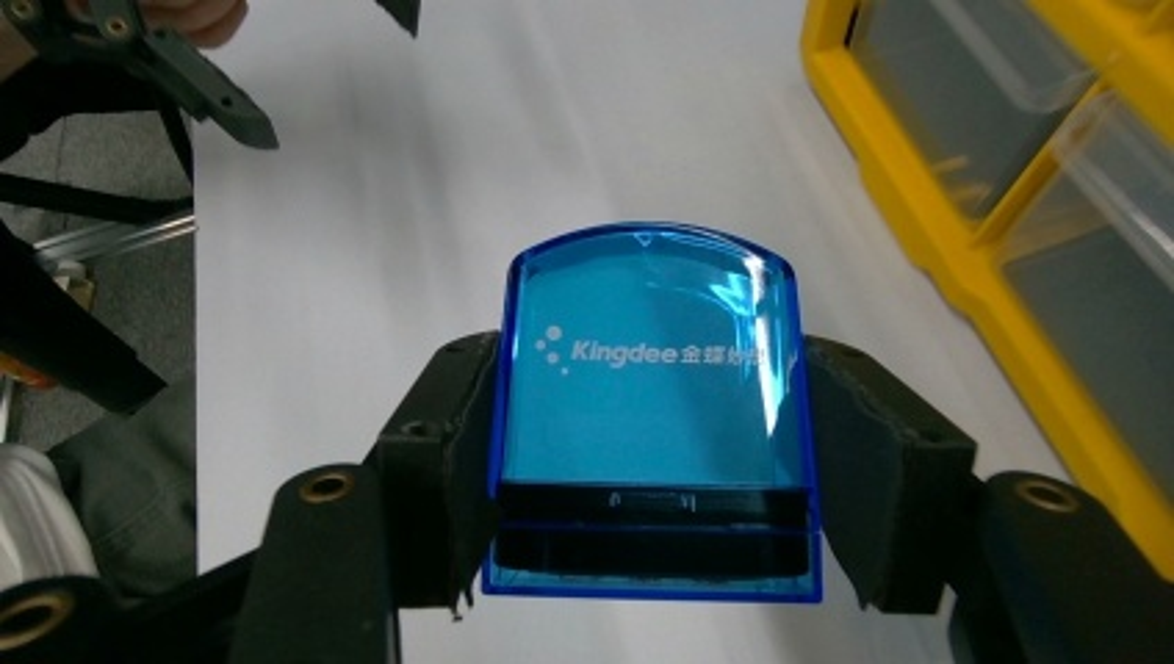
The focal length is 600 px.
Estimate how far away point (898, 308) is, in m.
0.253
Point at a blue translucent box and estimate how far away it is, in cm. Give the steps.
Pixel: (654, 474)
Endpoints: (651, 595), (660, 224)
Size in pixels = √((660 - 651)² + (595 - 224)²) = 371 px
True size ≈ 5.1 cm
Distance = focal length · true size / size in pixels = 600 · 5.1 / 371 = 8.2 cm
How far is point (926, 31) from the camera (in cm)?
22.4
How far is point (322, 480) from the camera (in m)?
0.067
